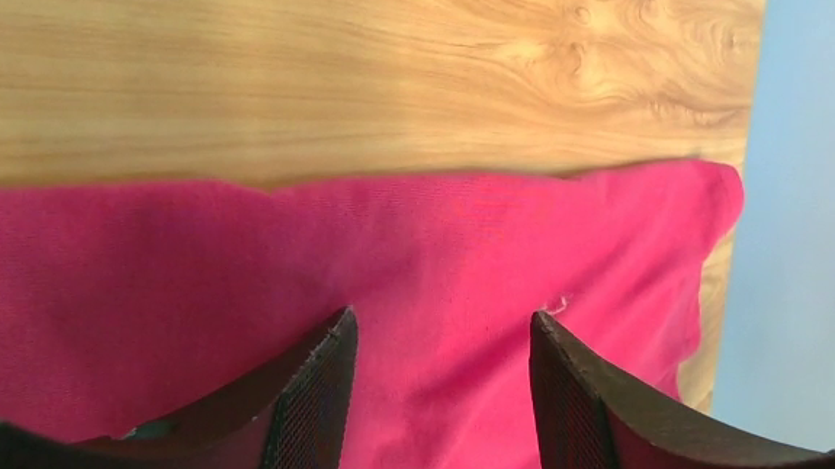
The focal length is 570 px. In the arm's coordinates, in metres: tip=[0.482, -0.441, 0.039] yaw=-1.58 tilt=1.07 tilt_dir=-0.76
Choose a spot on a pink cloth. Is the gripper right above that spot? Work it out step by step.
Pink cloth: at (122, 302)
Where the gripper would land: (391, 315)
Gap right in the image ≈ -0.069 m
Gap up in the image ≈ 0.017 m
Image right, in the arm's axes = (cos(yaw), sin(yaw)) = (cos(-1.58), sin(-1.58)) = (-0.009, -1.000)
Image up, in the arm's axes = (-sin(yaw), cos(yaw)) = (1.000, -0.009)
Move = gap right × image right + gap up × image up = -0.069 × (-0.009, -1.000) + 0.017 × (1.000, -0.009) = (0.018, 0.069) m
Target = tip + move = (0.482, -0.441) + (0.018, 0.069) = (0.500, -0.372) m
Length of the move = √(0.018² + 0.069²) = 0.071 m
Lined up (within 0.02 m)? 0.071 ≥ 0.02, so no
